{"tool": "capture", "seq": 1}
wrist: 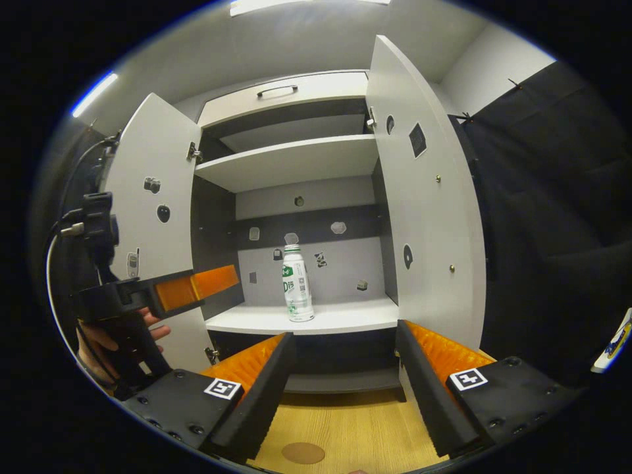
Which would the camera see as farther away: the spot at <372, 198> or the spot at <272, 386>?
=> spot at <372, 198>
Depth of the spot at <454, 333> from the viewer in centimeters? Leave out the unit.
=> 14.0
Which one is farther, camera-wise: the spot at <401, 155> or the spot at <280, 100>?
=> spot at <280, 100>
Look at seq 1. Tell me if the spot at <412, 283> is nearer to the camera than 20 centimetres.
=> nope
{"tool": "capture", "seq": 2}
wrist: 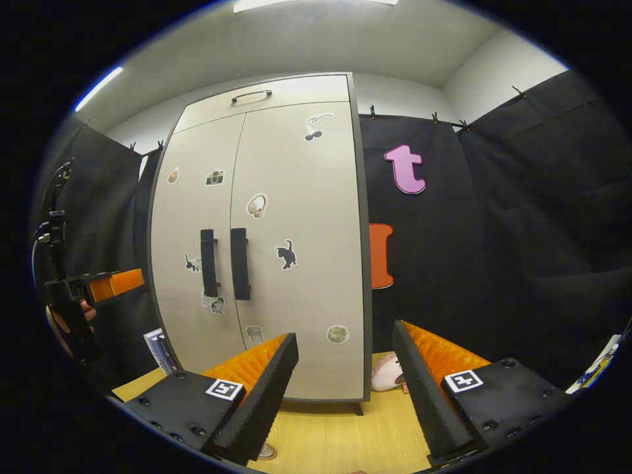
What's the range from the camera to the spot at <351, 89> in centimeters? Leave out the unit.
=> 42.1
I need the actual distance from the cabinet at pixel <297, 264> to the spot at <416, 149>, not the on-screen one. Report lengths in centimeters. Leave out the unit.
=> 99.4
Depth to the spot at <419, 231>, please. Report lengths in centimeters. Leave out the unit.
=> 93.4
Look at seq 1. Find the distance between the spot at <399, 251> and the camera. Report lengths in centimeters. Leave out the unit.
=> 33.8
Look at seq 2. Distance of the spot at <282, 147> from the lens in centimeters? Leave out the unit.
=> 41.7
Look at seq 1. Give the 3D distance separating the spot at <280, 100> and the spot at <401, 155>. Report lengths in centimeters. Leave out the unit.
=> 38.3
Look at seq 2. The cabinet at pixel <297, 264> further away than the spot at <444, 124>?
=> nope
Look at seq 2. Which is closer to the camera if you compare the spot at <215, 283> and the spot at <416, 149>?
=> spot at <215, 283>
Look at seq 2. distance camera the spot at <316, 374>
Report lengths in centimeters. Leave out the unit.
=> 38.3
